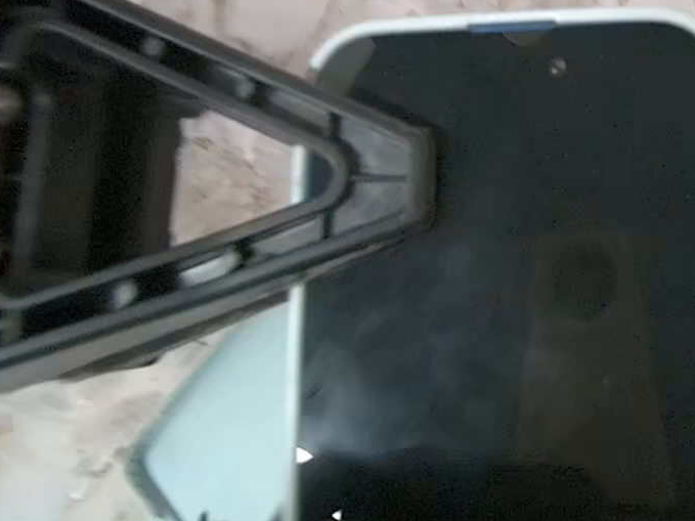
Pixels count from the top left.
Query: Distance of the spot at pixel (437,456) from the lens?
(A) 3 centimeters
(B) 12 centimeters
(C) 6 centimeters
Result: B
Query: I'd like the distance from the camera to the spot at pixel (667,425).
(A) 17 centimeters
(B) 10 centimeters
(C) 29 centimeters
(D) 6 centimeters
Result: B
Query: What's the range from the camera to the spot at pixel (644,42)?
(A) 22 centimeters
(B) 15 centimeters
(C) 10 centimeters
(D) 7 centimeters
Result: C
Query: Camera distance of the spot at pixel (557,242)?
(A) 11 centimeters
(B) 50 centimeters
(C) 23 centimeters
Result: A
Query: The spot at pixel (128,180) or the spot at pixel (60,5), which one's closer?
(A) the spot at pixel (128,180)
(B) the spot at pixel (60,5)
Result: B
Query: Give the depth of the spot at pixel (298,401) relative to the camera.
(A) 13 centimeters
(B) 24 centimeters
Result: A
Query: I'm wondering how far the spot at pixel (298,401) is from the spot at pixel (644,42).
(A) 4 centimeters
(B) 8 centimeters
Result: B
